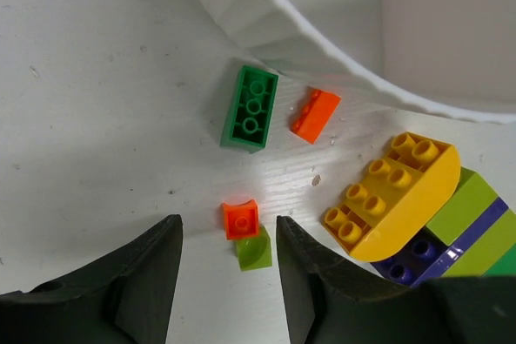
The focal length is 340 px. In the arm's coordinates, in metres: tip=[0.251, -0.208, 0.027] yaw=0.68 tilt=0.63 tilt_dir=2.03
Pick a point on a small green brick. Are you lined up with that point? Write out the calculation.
Small green brick: at (499, 238)
Going straight down, the gripper lands at: (223, 213)
Offset right in the image ≈ 0.128 m
Offset up in the image ≈ -0.012 m
Image right, in the arm's axes = (cos(yaw), sin(yaw)) = (cos(0.68), sin(0.68)) = (0.778, 0.629)
Image up, in the arm's axes = (-sin(yaw), cos(yaw)) = (-0.629, 0.778)
Move = offset right · image right + offset up · image up = 0.128 · (0.778, 0.629) + (-0.012) · (-0.629, 0.778) = (0.107, 0.071) m
New position = tip + move = (0.251, -0.208) + (0.107, 0.071) = (0.358, -0.137) m
Length of the move = √(0.107² + 0.071²) = 0.128 m
Lined up (within 0.02 m)? 0.128 ≥ 0.02, so no
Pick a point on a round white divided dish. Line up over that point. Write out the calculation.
Round white divided dish: at (340, 22)
Going straight down, the gripper lands at: (223, 213)
Offset right in the image ≈ 0.052 m
Offset up in the image ≈ 0.084 m
Image right, in the arm's axes = (cos(yaw), sin(yaw)) = (cos(0.68), sin(0.68)) = (0.778, 0.629)
Image up, in the arm's axes = (-sin(yaw), cos(yaw)) = (-0.629, 0.778)
Move = offset right · image right + offset up · image up = 0.052 · (0.778, 0.629) + 0.084 · (-0.629, 0.778) = (-0.012, 0.098) m
New position = tip + move = (0.251, -0.208) + (-0.012, 0.098) = (0.239, -0.110) m
Length of the move = √((-0.012)² + 0.098²) = 0.099 m
Lined up before moving (within 0.02 m)? 0.099 ≥ 0.02, so no
